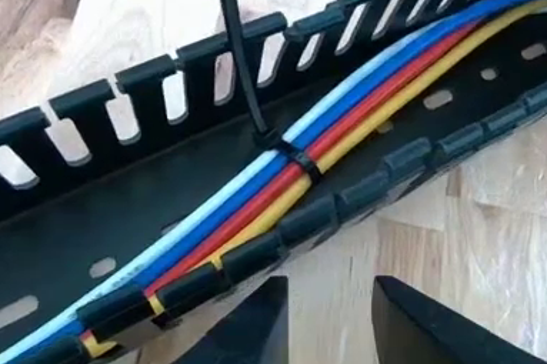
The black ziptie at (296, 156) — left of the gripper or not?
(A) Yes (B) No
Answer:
(A) Yes
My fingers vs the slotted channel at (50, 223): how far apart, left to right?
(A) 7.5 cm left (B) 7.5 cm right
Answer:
(A) 7.5 cm left
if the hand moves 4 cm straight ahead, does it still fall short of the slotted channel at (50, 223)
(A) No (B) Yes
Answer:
(A) No
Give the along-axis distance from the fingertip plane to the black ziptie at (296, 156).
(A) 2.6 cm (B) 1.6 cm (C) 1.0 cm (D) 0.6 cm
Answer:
(A) 2.6 cm
